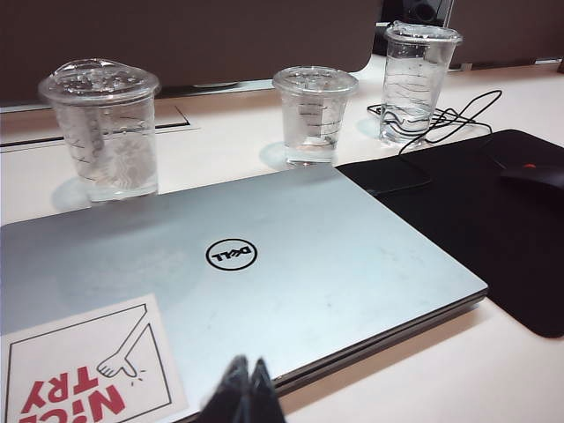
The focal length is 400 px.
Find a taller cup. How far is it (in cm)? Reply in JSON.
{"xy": [100, 99], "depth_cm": 31.2}
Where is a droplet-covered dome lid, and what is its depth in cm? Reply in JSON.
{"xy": [86, 81], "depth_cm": 33.3}
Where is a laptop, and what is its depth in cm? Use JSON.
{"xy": [286, 268], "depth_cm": 30.6}
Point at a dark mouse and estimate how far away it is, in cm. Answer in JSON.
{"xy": [531, 174], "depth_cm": 45.9}
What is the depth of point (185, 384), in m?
0.222
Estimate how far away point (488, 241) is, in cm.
37.3
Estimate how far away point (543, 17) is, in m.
0.994
